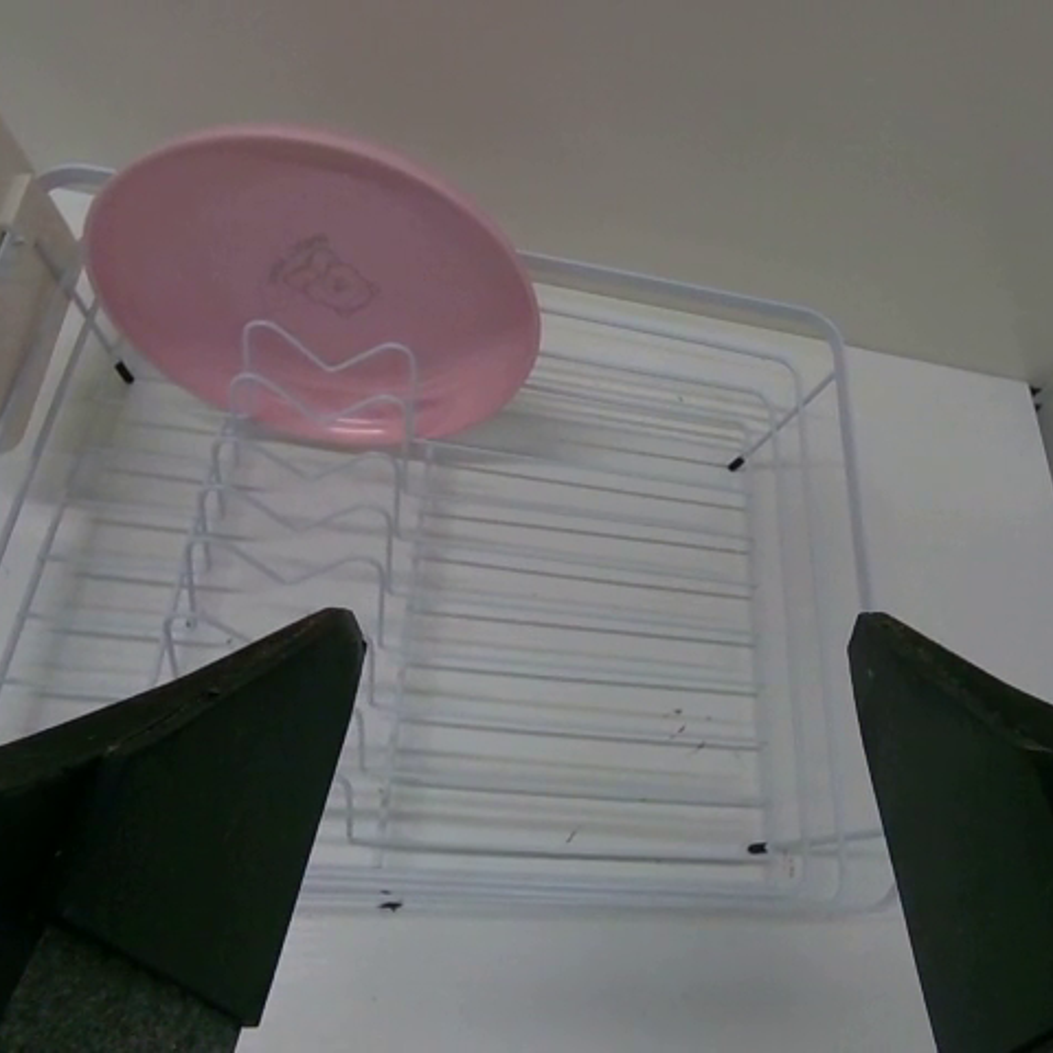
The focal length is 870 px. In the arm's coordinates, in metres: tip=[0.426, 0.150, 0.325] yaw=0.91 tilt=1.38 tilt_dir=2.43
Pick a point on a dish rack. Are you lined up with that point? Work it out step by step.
Dish rack: at (604, 586)
Spot straight below the gripper: (473, 859)
Error right in the picture: about 0.060 m
Error up in the picture: about 0.149 m
Picture right, in the arm's axes = (cos(yaw), sin(yaw)) = (cos(0.91), sin(0.91)) = (0.614, 0.790)
Picture up, in the arm's axes = (-sin(yaw), cos(yaw)) = (-0.790, 0.614)
Move = error right * picture right + error up * picture up = 0.060 * (0.614, 0.790) + 0.149 * (-0.790, 0.614) = (-0.081, 0.139) m
New position = tip + move = (0.426, 0.150) + (-0.081, 0.139) = (0.345, 0.289) m
Distance to move = sqrt((-0.081)^2 + 0.139^2) = 0.161 m
Lined up (within 0.02 m)? 0.161 >= 0.02, so no
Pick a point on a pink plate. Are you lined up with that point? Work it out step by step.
Pink plate: at (321, 235)
Spot straight below the gripper: (473, 859)
Error right in the picture: about -0.097 m
Error up in the picture: about 0.225 m
Picture right, in the arm's axes = (cos(yaw), sin(yaw)) = (cos(0.91), sin(0.91)) = (0.614, 0.790)
Picture up, in the arm's axes = (-sin(yaw), cos(yaw)) = (-0.790, 0.614)
Move = error right * picture right + error up * picture up = -0.097 * (0.614, 0.790) + 0.225 * (-0.790, 0.614) = (-0.237, 0.062) m
New position = tip + move = (0.426, 0.150) + (-0.237, 0.062) = (0.189, 0.212) m
Distance to move = sqrt((-0.237)^2 + 0.062^2) = 0.245 m
Lined up (within 0.02 m)? 0.245 >= 0.02, so no
